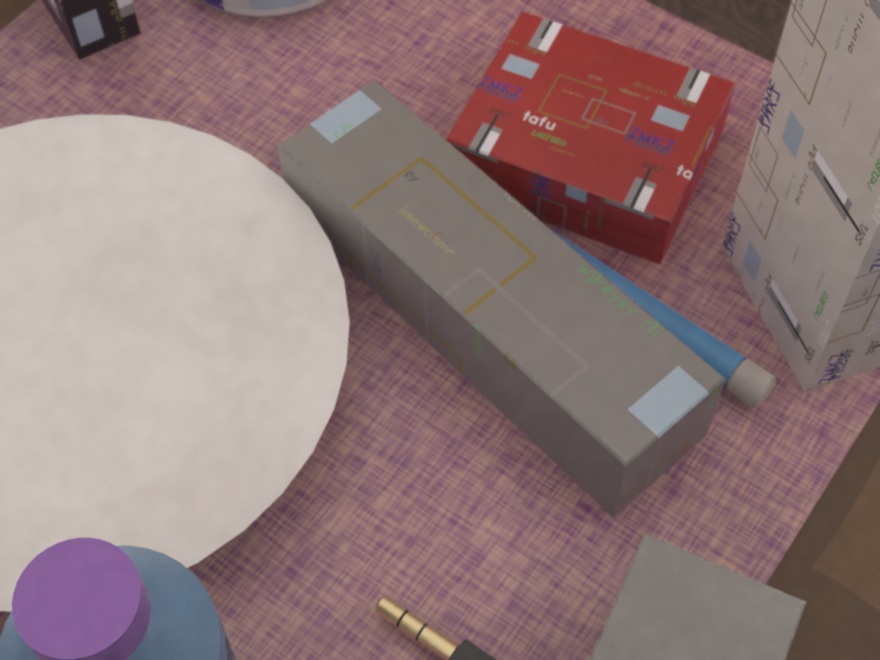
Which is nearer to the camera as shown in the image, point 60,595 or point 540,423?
point 60,595

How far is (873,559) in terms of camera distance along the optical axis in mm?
465

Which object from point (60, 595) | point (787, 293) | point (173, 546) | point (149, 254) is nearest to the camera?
point (60, 595)

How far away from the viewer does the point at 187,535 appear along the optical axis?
1.477 feet

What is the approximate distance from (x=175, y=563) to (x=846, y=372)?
0.814 feet

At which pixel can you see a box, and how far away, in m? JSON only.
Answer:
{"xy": [502, 297], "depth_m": 0.470}

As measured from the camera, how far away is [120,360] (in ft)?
1.643

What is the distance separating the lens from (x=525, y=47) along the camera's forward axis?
543 millimetres

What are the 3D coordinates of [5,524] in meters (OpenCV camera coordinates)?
(-0.142, 0.064, 0.465)

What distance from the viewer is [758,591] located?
1.334ft

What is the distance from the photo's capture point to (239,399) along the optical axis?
1.606 feet

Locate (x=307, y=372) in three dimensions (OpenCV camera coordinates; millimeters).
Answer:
(-45, 14, 482)

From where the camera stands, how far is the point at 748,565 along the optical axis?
0.463m

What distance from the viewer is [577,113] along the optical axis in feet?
1.725

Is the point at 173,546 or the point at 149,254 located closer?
the point at 173,546

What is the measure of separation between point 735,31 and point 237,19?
0.378 m

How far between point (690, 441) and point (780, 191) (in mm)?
88

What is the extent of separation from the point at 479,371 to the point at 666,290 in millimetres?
82
